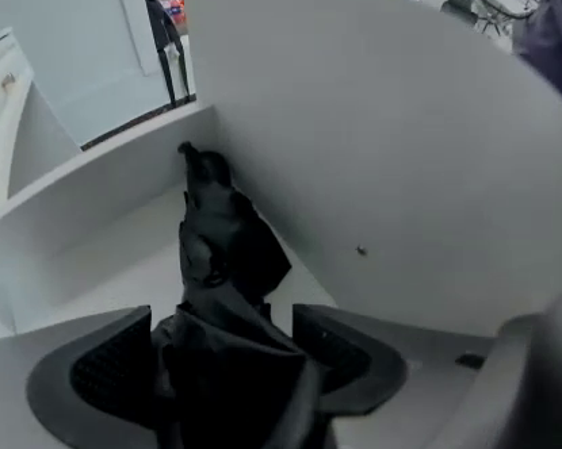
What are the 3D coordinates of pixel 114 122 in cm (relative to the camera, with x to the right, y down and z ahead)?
(-82.9, -52.8, 74.0)

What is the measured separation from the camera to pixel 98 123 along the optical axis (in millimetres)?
672

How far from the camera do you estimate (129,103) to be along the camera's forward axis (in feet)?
2.408

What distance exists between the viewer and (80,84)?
1.578 ft

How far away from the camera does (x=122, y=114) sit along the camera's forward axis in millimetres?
746

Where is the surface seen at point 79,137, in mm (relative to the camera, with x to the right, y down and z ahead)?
(-968, -428, 634)

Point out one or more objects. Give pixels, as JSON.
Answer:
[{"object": "folded umbrella", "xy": [225, 246]}, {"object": "drawer", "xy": [67, 227]}]

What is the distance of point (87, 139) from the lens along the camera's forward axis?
26.72 inches

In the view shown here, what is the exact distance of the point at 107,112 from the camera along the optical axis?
2.218 feet

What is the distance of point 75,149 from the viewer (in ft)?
1.653

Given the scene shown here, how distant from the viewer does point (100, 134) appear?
0.722 meters
